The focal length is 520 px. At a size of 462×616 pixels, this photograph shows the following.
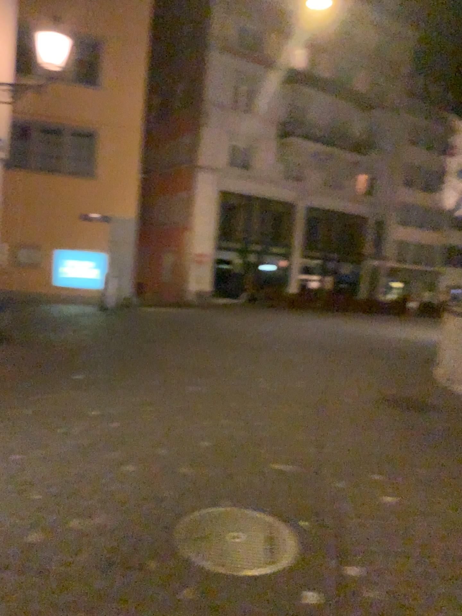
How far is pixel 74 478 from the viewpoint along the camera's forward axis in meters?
3.58

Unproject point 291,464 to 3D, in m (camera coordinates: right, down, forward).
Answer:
(0.49, 1.31, 4.18)

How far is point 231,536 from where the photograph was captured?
303 centimetres

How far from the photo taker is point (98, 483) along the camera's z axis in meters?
3.54

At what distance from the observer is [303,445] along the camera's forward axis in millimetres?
4598

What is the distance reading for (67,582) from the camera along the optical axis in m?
2.49

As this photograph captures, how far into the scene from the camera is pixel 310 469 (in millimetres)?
4109

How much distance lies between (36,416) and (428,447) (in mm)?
3586

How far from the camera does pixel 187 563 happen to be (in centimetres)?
274

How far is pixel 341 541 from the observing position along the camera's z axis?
3062 millimetres

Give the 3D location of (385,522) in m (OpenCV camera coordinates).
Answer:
(0.99, 1.41, 3.32)

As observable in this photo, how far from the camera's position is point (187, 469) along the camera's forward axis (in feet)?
12.9

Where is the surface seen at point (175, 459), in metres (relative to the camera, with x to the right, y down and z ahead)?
(-0.43, 1.24, 4.08)

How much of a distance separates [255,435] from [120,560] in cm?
219
